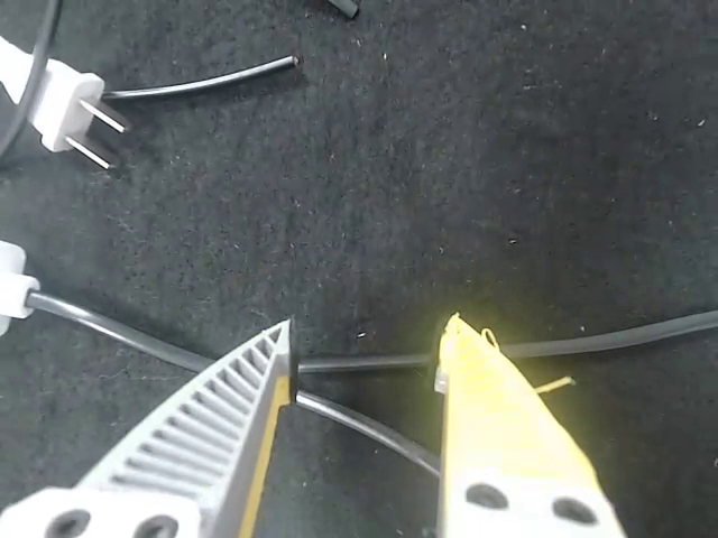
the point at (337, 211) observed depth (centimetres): 15.5
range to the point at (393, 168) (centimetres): 15.6
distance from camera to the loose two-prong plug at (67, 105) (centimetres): 14.2
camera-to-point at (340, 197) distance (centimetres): 15.5
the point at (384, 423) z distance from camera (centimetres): 14.7
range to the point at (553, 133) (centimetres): 15.6
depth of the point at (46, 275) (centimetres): 15.4
